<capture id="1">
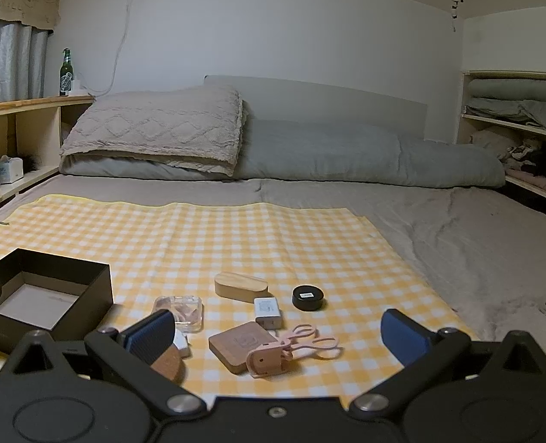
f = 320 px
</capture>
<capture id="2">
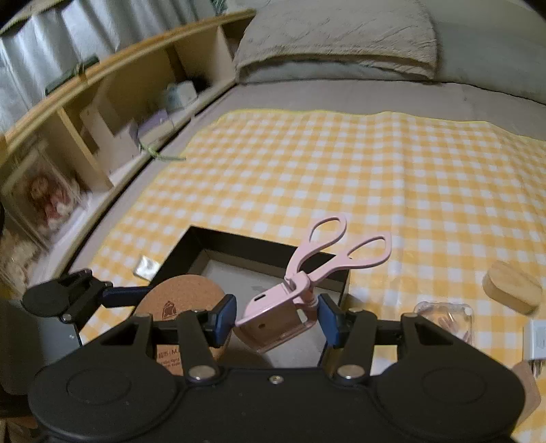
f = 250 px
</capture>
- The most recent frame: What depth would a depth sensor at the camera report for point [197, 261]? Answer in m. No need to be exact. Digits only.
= 0.32
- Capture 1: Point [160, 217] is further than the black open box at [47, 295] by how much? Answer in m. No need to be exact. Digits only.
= 0.38
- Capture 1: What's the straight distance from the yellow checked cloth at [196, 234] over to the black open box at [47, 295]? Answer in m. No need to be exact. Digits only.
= 0.36
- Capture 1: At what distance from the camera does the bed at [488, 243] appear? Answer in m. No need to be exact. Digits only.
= 0.75
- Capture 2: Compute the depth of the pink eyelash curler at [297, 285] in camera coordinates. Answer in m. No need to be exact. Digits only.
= 0.13
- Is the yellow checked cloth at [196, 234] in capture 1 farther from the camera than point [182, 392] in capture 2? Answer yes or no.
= Yes
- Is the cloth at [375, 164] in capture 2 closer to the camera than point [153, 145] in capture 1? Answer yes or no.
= Yes
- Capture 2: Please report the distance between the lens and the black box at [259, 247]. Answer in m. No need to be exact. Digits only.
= 0.28
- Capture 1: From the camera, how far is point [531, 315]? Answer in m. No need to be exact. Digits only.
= 0.43
